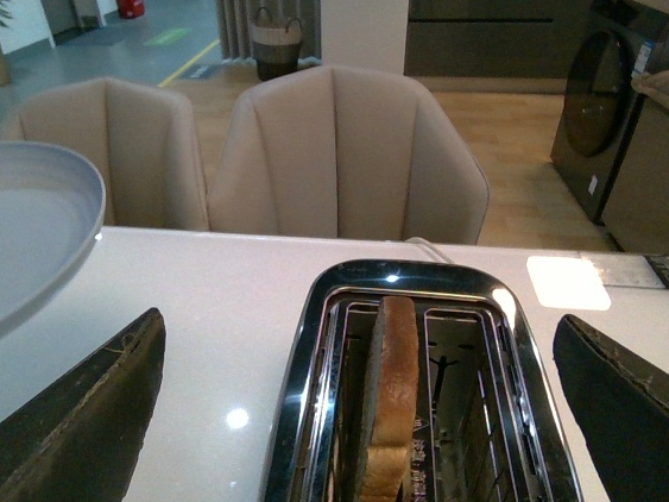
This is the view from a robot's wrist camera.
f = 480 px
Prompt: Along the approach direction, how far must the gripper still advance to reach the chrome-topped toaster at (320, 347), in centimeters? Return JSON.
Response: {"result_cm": 14.4}

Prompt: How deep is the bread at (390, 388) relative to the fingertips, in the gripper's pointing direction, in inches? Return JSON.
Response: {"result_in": 2.9}

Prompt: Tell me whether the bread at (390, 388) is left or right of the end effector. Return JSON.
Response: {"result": "right"}

